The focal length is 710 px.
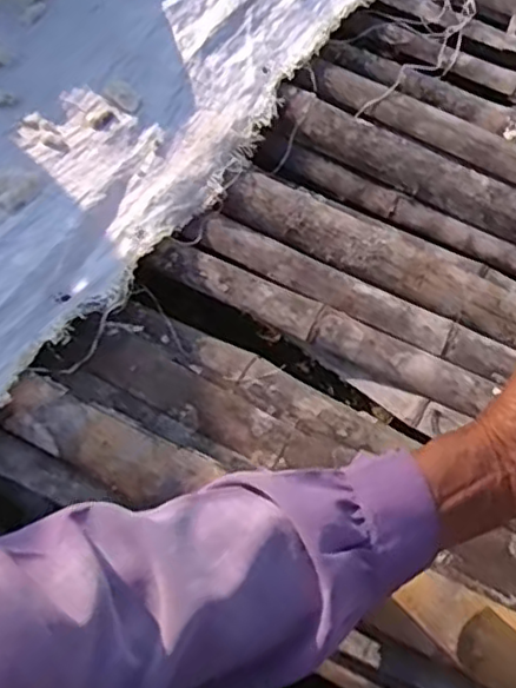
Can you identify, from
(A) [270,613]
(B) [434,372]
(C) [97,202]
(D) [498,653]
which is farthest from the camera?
(C) [97,202]

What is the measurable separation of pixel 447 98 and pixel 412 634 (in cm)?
52.8

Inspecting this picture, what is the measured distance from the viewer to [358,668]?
0.521 m

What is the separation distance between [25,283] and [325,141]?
1.025 ft

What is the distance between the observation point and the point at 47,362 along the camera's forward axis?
0.606 metres

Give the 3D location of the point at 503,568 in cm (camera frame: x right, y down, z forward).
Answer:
(18.4, 16.1, 54.3)

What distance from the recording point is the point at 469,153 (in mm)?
691

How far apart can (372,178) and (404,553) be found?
1.386ft

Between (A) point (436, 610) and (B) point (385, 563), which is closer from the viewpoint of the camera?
(B) point (385, 563)

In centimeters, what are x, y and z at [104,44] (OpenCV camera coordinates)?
(-16.9, -33.4, 77.1)

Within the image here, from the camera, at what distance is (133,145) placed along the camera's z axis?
2.383ft

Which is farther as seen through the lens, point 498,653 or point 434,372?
point 434,372

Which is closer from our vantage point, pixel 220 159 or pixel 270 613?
pixel 270 613

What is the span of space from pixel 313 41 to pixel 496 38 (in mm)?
216

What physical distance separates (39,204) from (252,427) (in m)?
0.289

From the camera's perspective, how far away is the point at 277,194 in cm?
69.2

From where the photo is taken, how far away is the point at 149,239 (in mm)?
648

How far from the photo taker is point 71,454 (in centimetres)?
57.5

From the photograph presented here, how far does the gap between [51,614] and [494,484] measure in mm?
228

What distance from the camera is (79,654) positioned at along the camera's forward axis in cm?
32.2

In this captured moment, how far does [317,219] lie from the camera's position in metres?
0.676

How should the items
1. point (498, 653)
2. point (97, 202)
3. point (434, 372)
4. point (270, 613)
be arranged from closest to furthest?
point (270, 613)
point (498, 653)
point (434, 372)
point (97, 202)

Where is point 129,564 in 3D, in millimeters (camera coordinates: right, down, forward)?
(-56, 98, 369)
